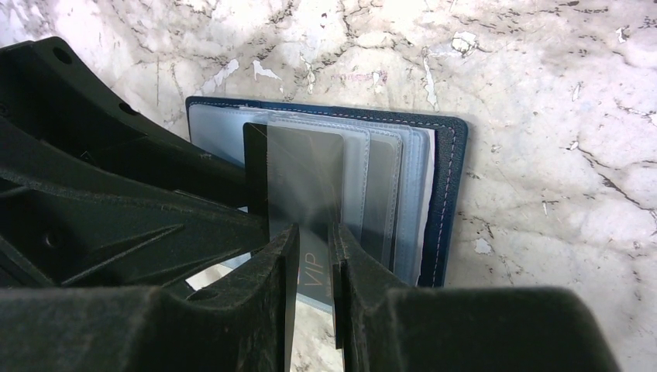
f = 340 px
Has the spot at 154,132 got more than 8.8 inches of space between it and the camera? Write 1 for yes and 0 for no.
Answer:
0
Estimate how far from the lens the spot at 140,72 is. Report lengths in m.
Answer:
0.236 meters.
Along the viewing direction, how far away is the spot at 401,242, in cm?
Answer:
13.6 centimeters.
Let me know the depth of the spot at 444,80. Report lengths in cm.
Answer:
12.1 centimeters.
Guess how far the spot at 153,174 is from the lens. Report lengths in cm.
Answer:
16.4 centimeters.
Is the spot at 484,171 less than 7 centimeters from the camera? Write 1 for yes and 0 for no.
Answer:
0
